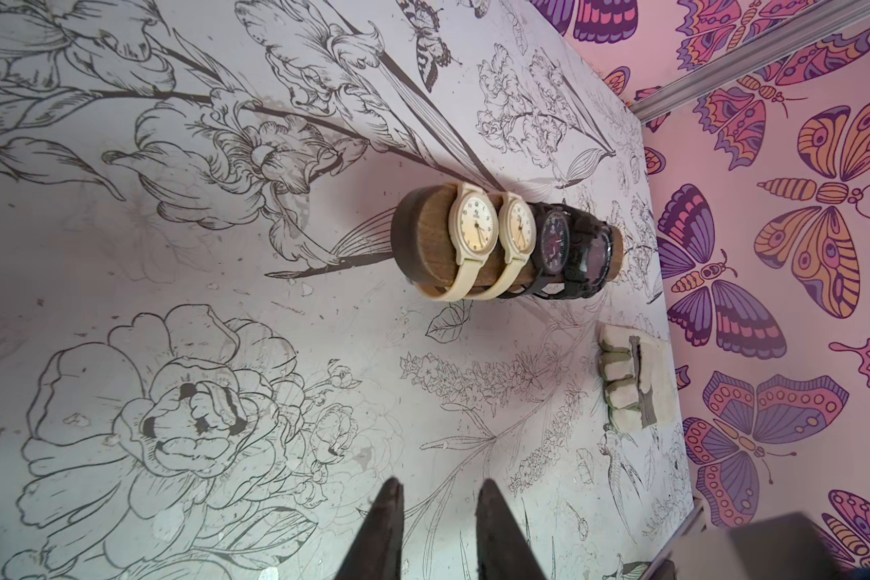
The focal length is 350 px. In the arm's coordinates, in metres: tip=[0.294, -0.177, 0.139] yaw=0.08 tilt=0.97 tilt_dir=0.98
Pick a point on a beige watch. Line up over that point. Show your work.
Beige watch: pixel (471, 213)
Spot straight below the gripper: (284, 445)
Error right in the image ~ 0.050 m
Error up in the image ~ 0.110 m
Image right, in the arm's axes = (cos(yaw), sin(yaw)) = (cos(0.08), sin(0.08)) = (0.997, 0.080)
Image up, in the arm's axes = (-sin(yaw), cos(yaw)) = (-0.080, 0.997)
Move = error right * image right + error up * image up = 0.050 * (0.997, 0.080) + 0.110 * (-0.080, 0.997) = (0.041, 0.114) m
Goal = tip + move = (0.294, -0.177) + (0.041, 0.114) = (0.335, -0.063) m
Distance to move = sqrt(0.041**2 + 0.114**2) = 0.121 m
Lined up before moving (within 0.02 m)? 0.121 >= 0.02, so no
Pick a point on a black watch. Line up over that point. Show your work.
Black watch: pixel (591, 240)
Spot straight below the gripper: (284, 445)
Error right in the image ~ 0.161 m
Error up in the image ~ 0.124 m
Image right, in the arm's axes = (cos(yaw), sin(yaw)) = (cos(0.08), sin(0.08)) = (0.997, 0.080)
Image up, in the arm's axes = (-sin(yaw), cos(yaw)) = (-0.080, 0.997)
Move = error right * image right + error up * image up = 0.161 * (0.997, 0.080) + 0.124 * (-0.080, 0.997) = (0.151, 0.137) m
Goal = tip + move = (0.294, -0.177) + (0.151, 0.137) = (0.445, -0.040) m
Distance to move = sqrt(0.151**2 + 0.137**2) = 0.204 m
Lined up before moving (within 0.02 m)? 0.204 >= 0.02, so no
